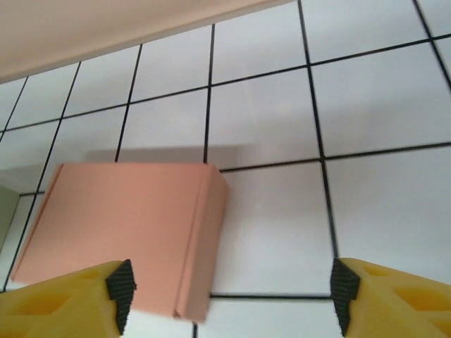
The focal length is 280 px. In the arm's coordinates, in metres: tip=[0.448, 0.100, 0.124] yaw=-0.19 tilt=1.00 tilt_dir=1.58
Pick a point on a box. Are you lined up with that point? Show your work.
Box: pixel (153, 215)
Where the gripper would land if it went straight down: (281, 300)
Offset right in the picture ~ -0.078 m
Offset up in the picture ~ 0.054 m
Picture right, in the arm's axes = (cos(yaw), sin(yaw)) = (cos(-0.19), sin(-0.19)) = (0.982, -0.189)
Picture up, in the arm's axes = (-sin(yaw), cos(yaw)) = (0.189, 0.982)
Move = offset right * picture right + offset up * picture up = -0.078 * (0.982, -0.189) + 0.054 * (0.189, 0.982) = (-0.066, 0.068) m
Goal = tip + move = (0.448, 0.100) + (-0.066, 0.068) = (0.382, 0.168) m
Length of the move = sqrt((-0.066)**2 + 0.068**2) = 0.095 m
Lined up (within 0.02 m)? 0.095 >= 0.02, so no
